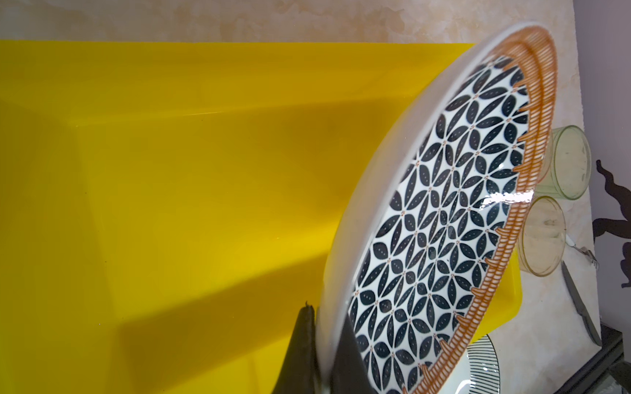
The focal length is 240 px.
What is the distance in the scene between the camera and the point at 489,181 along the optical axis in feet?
0.574

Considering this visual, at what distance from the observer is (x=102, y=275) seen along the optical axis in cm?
19.2

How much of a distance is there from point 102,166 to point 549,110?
31.5cm

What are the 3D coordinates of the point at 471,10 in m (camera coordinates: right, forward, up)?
(0.224, 0.336, 0.251)

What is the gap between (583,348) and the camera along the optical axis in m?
0.489

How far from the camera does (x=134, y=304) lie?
206mm

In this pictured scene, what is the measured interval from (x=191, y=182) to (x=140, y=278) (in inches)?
3.25

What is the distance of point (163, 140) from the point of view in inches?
8.08

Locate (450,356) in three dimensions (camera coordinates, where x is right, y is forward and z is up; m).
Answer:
(0.100, 0.186, -0.110)

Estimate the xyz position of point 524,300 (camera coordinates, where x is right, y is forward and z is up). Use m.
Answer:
(0.349, 0.413, -0.161)

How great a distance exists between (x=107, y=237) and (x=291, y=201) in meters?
0.151

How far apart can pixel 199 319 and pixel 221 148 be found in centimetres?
14.4

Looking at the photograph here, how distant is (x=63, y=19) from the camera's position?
179 mm

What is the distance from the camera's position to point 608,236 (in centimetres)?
52.5

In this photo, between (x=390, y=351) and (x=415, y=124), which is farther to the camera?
(x=390, y=351)

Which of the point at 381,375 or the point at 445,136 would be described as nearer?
the point at 445,136

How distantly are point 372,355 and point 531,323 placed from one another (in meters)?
0.449

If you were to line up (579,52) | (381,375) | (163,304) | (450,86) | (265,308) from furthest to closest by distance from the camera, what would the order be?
(579,52), (265,308), (163,304), (381,375), (450,86)

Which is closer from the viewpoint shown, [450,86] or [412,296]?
[450,86]

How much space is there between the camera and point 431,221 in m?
0.160

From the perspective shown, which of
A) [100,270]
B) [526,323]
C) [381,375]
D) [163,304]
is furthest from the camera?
[526,323]

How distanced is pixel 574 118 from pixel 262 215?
0.603 metres

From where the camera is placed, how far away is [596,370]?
1.639 feet
